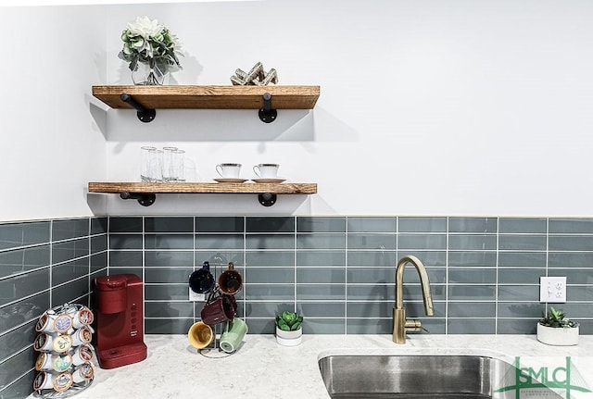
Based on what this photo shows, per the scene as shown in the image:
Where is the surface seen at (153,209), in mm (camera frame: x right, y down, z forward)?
(-562, 40, 1644)

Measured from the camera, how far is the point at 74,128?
1.41 metres

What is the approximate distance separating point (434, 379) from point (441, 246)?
491mm

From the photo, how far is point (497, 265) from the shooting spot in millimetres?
1656

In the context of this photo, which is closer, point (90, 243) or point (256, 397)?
point (256, 397)

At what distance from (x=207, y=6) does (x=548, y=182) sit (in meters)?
1.52

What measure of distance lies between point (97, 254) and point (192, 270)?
1.14 feet

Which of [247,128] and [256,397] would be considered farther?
[247,128]

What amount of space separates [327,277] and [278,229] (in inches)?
10.7

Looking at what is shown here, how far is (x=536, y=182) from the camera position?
166 cm

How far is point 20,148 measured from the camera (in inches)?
44.6

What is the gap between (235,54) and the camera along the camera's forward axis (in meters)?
1.65

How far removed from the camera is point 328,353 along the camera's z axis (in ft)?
4.93

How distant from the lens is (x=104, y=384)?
4.04 ft

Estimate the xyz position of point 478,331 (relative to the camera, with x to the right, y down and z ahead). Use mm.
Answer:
(720, 524, 1654)

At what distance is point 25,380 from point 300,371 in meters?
0.77

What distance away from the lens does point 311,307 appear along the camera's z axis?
1.65 m

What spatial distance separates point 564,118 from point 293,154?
1081 millimetres

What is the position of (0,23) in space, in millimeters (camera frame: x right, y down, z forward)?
(-748, -445, 1057)

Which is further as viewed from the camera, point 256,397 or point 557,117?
point 557,117

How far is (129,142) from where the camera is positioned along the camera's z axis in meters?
1.65
